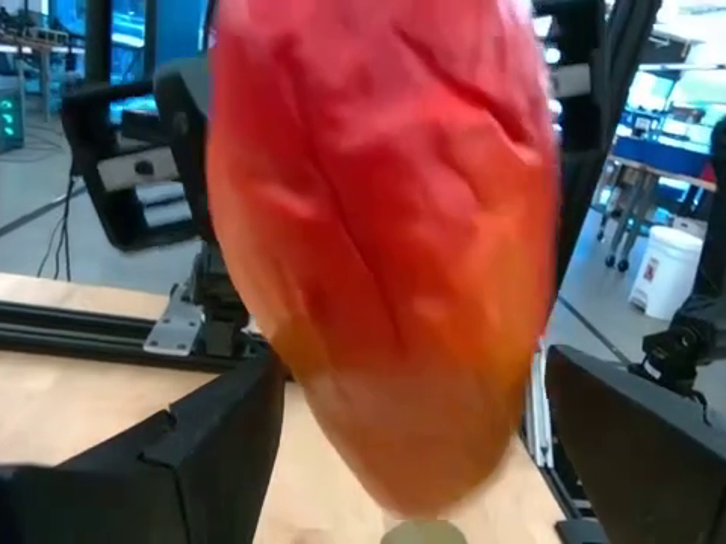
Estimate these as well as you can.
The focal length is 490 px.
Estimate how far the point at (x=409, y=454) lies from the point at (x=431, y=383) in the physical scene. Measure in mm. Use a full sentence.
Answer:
Measured point to point, the point at (x=431, y=383) and the point at (x=409, y=454) are 19 mm apart.
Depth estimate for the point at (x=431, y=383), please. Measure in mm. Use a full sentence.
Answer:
The depth of the point at (x=431, y=383) is 79 mm.
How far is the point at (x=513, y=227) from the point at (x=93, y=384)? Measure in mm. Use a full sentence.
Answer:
Taking depth into account, the point at (x=513, y=227) and the point at (x=93, y=384) are 547 mm apart.
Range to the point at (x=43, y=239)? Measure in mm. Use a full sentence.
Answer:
The point at (x=43, y=239) appears at a camera distance of 2852 mm.
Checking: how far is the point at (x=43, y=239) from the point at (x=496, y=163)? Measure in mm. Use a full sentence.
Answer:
The point at (x=496, y=163) lies at a distance from the point at (x=43, y=239) of about 3364 mm.
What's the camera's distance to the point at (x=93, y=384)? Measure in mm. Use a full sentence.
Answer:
In this image, the depth of the point at (x=93, y=384) is roughly 510 mm.
